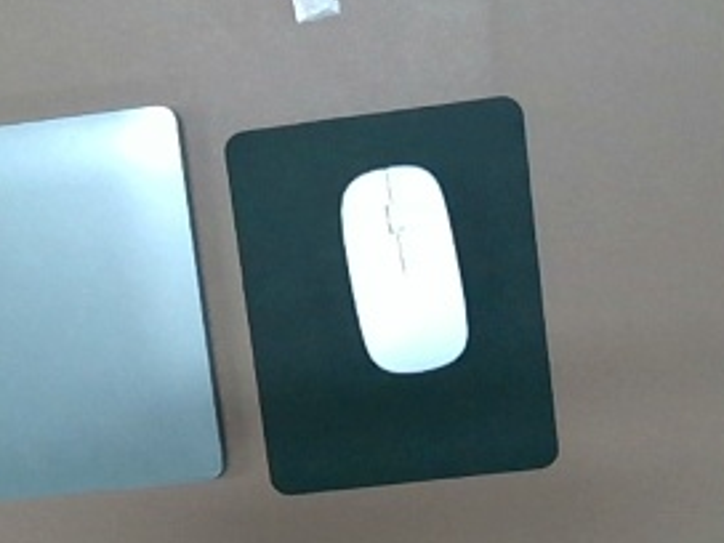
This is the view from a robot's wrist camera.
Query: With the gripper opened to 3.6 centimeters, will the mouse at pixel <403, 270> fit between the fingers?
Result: no
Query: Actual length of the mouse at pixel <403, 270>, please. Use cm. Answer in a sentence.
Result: Measured end to end, the mouse at pixel <403, 270> is approximately 11.4 centimeters.
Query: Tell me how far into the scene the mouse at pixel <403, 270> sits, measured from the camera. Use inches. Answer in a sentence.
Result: The distance from the camera to the mouse at pixel <403, 270> is 22.6 inches.
